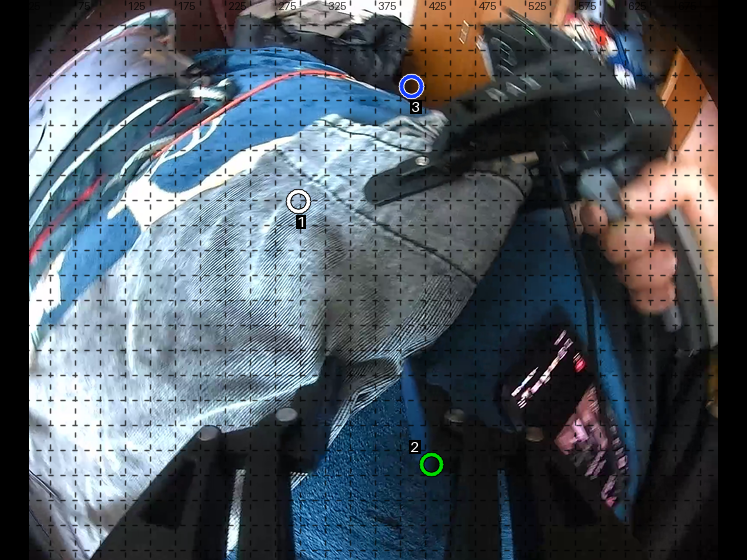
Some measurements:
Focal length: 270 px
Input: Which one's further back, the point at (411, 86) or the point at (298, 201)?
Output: the point at (411, 86)
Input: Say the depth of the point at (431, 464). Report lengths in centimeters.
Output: about 6.2 centimetres
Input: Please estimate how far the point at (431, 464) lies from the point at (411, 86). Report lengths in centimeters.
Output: about 138.6 centimetres
